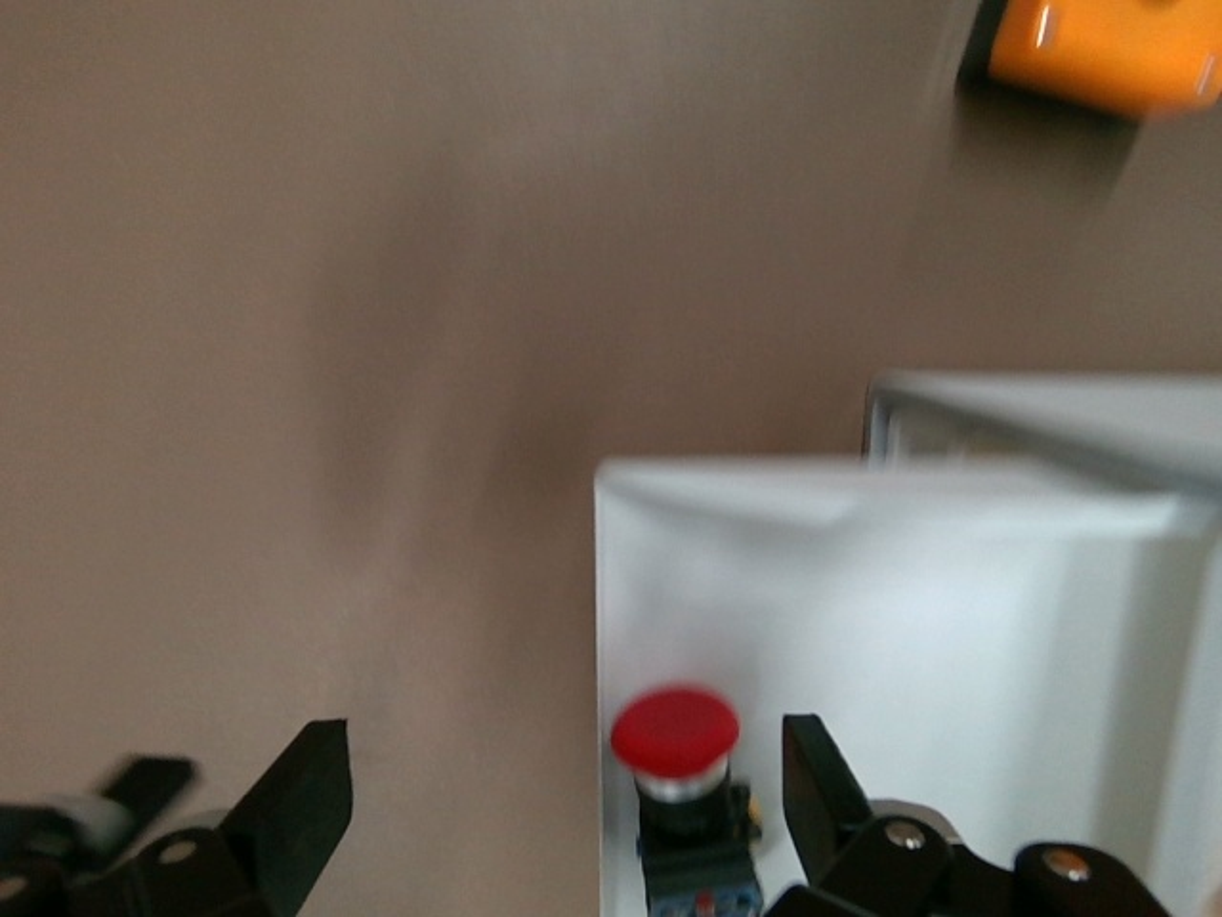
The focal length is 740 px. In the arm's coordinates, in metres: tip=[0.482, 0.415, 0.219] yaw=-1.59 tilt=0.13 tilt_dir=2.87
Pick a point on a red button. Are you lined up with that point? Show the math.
Red button: at (673, 736)
Going straight down, the gripper lands at: (604, 472)
Error right in the image: about 0.027 m
Error up in the image: about -0.037 m
Image right, in the arm's axes = (cos(yaw), sin(yaw)) = (cos(-1.59), sin(-1.59)) = (-0.019, -1.000)
Image up, in the arm's axes = (-sin(yaw), cos(yaw)) = (1.000, -0.019)
Move = error right * image right + error up * image up = 0.027 * (-0.019, -1.000) + (-0.037) * (1.000, -0.019) = (-0.038, -0.026) m
Target = tip + move = (0.482, 0.415) + (-0.038, -0.026) = (0.444, 0.389) m
Distance to move = sqrt((-0.038)^2 + (-0.026)^2) = 0.046 m
Lined up (within 0.02 m)? 0.046 >= 0.02, so no
